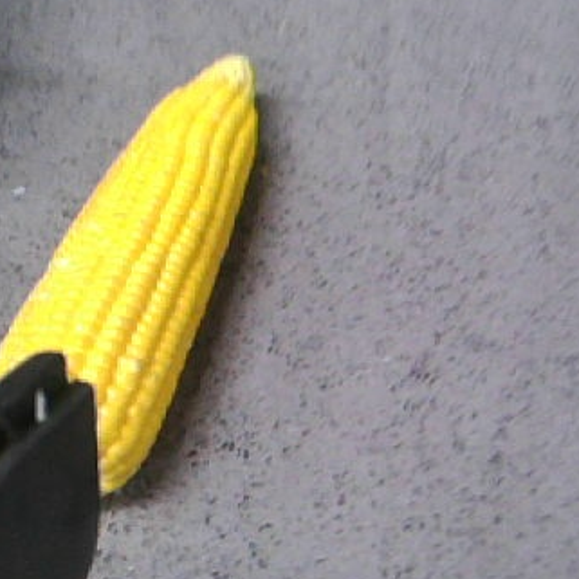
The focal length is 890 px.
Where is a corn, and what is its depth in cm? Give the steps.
Location: (118, 302)
Edge pixels: (77, 218), (208, 294)
Size in pixels = sqrt((208 - 77)^2 + (294 - 218)^2) = 151 px
Actual size: about 4.7 cm
Depth = focal length * actual size / size in pixels = 890 * 4.7 / 151 = 27.7 cm
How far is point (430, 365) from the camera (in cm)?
29.0
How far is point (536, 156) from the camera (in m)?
0.360
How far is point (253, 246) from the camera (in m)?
0.328
